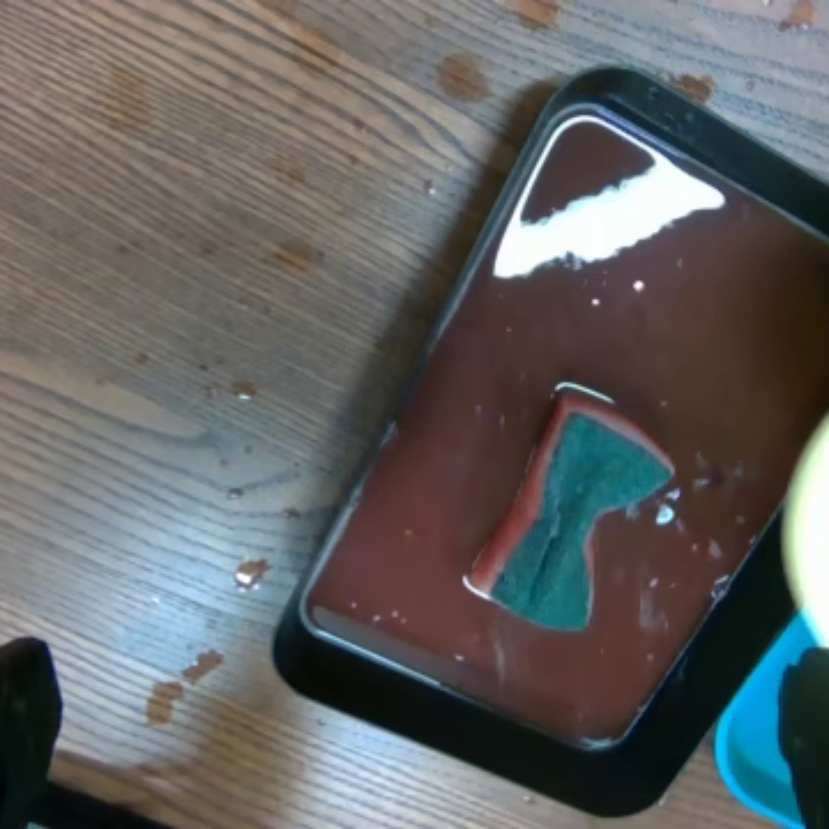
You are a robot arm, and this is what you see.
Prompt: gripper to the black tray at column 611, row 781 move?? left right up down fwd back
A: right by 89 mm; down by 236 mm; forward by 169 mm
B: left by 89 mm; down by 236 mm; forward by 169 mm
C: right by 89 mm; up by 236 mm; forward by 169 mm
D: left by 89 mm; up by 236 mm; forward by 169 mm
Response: A

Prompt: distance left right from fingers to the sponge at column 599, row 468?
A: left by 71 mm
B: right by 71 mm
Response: B

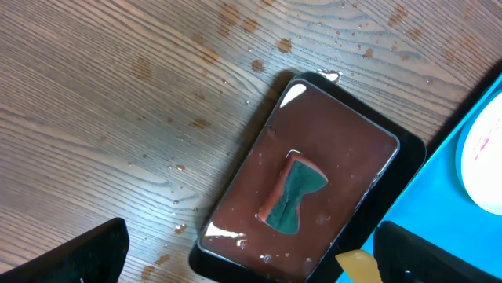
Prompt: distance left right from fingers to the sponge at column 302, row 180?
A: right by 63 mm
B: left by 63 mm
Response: A

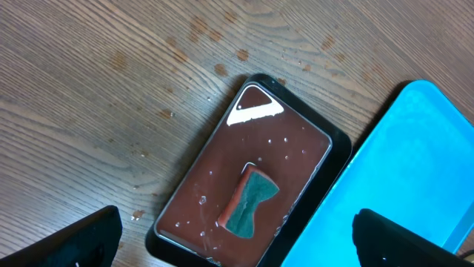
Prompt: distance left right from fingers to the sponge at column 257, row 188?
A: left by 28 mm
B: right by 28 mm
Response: B

